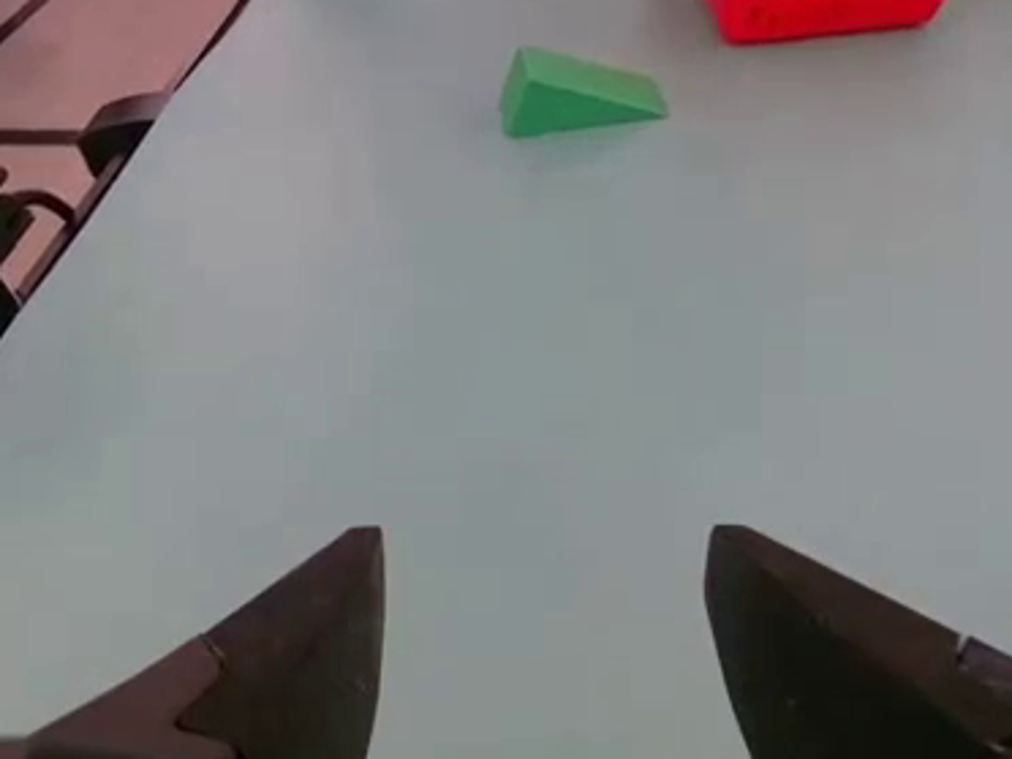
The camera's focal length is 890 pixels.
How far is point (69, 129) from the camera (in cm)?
208.7
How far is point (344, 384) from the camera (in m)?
0.27
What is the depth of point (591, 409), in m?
0.25
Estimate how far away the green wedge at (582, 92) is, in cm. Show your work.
Real size ≈ 6.3 cm
Opposite edges: (501, 92), (659, 92)
Apparent size = 659 - 501 = 158 px
Distance = focal length × real size / apparent size = 890 × 6.3 / 158 = 35.5 cm
